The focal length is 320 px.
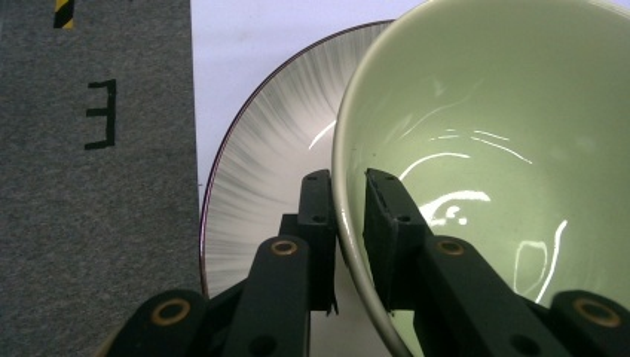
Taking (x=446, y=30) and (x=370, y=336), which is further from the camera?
(x=370, y=336)

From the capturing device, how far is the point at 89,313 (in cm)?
64.6

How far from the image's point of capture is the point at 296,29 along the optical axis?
0.168m

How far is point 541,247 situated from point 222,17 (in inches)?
6.98

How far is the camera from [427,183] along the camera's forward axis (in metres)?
0.125

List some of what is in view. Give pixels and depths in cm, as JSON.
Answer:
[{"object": "pale green bowl", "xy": [482, 149], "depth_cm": 12.6}]

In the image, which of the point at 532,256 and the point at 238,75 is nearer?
the point at 532,256

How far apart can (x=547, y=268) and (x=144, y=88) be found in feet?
2.989

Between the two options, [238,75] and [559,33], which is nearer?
[559,33]

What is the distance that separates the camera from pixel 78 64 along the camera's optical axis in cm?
82.4

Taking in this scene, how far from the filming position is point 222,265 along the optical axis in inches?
4.49

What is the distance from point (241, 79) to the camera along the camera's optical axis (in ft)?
0.511

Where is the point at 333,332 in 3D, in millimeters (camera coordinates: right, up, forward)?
(7, -55, 115)

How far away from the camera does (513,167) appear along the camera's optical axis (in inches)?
4.94

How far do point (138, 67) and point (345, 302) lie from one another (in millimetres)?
919

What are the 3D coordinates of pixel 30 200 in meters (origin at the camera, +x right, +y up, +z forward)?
(-0.628, -0.049, 0.707)

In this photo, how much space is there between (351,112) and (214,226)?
6.7cm

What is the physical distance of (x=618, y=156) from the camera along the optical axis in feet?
0.333
